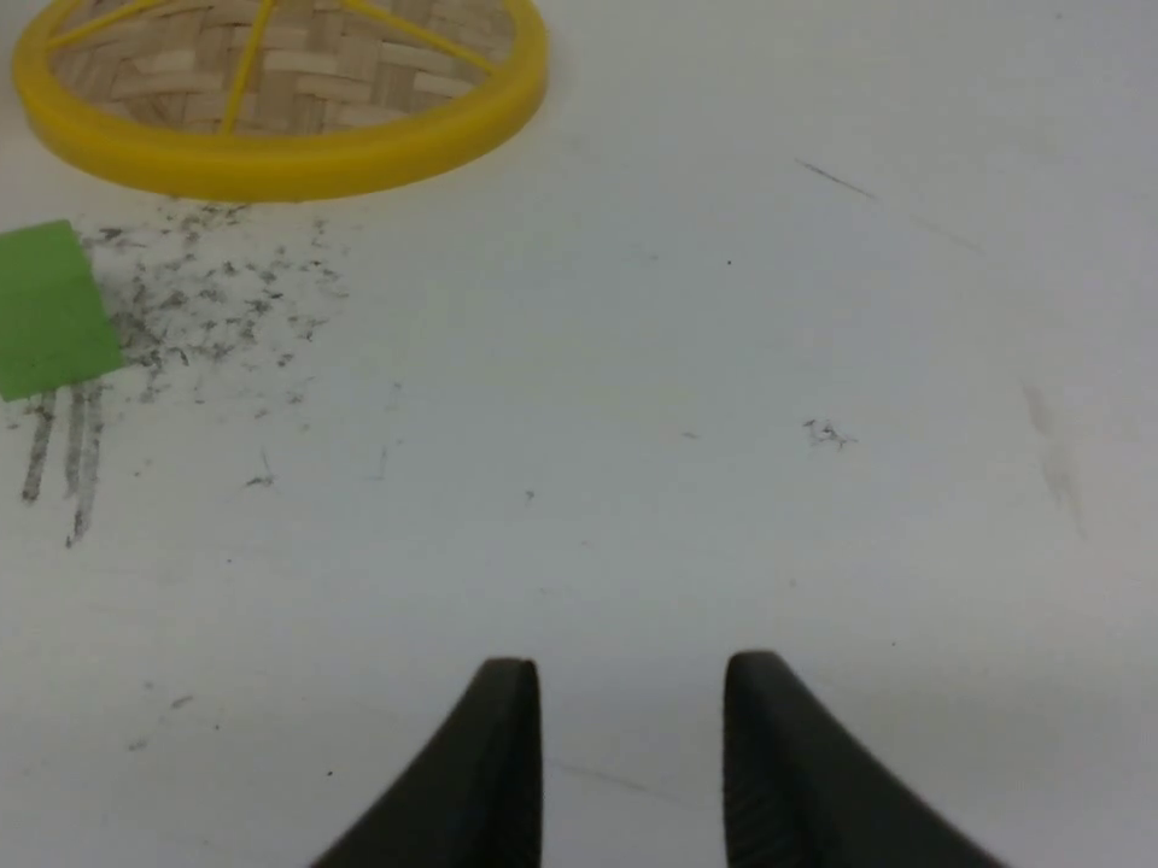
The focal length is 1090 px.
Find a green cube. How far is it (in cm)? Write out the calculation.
Location: (28, 293)
Edge pixels: (6, 233), (62, 385)
Apparent size = √((62 - 6)² + (385 - 233)²) = 162 px
Real size ≈ 4.7 cm
Depth = focal length · real size / apparent size = 1090 · 4.7 / 162 = 31.6 cm
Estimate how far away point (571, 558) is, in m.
0.291
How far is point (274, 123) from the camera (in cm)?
41.6
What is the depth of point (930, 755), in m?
0.252
